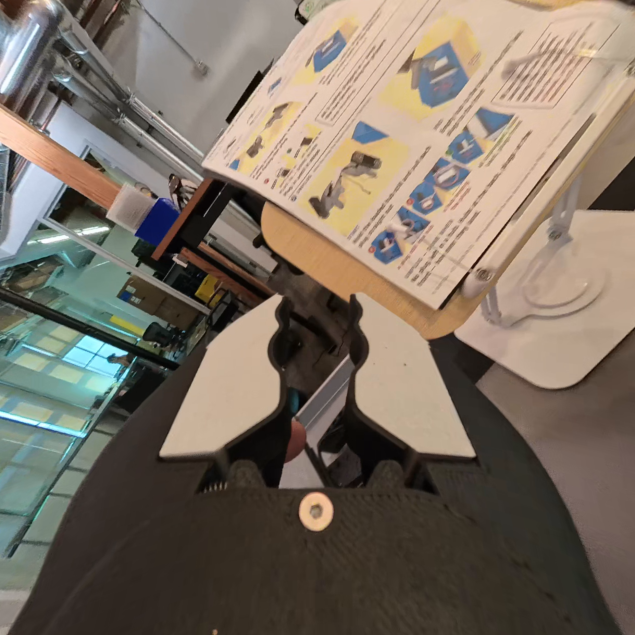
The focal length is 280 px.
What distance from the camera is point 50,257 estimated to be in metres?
4.289

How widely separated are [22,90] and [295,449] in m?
3.056

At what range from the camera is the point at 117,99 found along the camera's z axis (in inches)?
121.65

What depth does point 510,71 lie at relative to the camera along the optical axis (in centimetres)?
25.4

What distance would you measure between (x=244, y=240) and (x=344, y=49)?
366.8cm

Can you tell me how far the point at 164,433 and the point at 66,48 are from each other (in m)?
3.509

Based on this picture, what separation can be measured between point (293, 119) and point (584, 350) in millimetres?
408

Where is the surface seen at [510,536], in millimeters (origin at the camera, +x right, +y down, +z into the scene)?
(34, 39, 49)

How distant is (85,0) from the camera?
220.6 centimetres

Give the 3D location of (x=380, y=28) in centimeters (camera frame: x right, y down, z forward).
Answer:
(6.8, -31.5, 30.3)

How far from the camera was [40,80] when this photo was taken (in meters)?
2.017

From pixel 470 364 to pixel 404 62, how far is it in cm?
35.6

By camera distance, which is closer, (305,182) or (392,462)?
(392,462)

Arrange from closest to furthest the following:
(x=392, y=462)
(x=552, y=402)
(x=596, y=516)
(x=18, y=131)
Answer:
1. (x=392, y=462)
2. (x=596, y=516)
3. (x=552, y=402)
4. (x=18, y=131)

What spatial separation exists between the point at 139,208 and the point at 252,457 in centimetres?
148.5

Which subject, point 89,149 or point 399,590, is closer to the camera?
point 399,590

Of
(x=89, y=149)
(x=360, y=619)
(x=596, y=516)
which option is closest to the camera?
(x=360, y=619)

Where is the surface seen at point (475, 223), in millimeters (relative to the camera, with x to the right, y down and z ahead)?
(134, -80, 235)

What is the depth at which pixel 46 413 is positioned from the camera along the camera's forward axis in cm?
494.8

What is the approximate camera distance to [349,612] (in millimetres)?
38

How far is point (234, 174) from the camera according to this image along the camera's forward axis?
35.2cm

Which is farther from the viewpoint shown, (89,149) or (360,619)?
(89,149)

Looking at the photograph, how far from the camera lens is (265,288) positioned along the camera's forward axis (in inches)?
102.72
